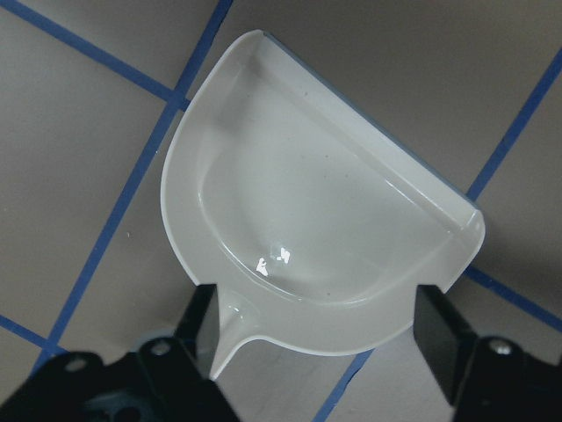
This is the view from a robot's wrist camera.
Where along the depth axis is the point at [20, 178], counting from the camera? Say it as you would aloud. thirteen inches
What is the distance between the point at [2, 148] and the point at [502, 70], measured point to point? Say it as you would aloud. sixteen inches
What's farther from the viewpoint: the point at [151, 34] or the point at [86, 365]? the point at [151, 34]
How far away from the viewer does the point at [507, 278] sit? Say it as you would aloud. thirteen inches
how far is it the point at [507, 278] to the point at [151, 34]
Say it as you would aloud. thirteen inches
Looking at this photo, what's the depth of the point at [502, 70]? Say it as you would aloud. twelve inches
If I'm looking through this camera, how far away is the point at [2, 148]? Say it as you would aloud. thirteen inches
